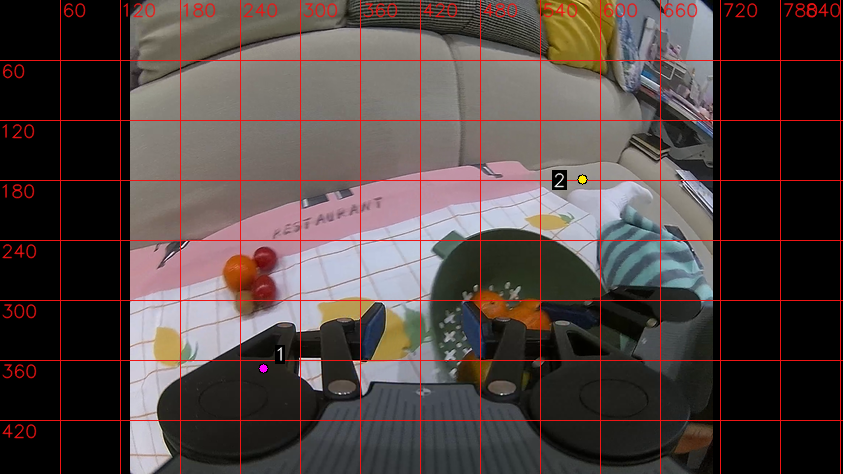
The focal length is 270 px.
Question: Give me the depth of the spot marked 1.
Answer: 0.061m

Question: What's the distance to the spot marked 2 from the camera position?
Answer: 0.591m

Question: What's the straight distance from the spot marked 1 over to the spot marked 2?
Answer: 0.721m

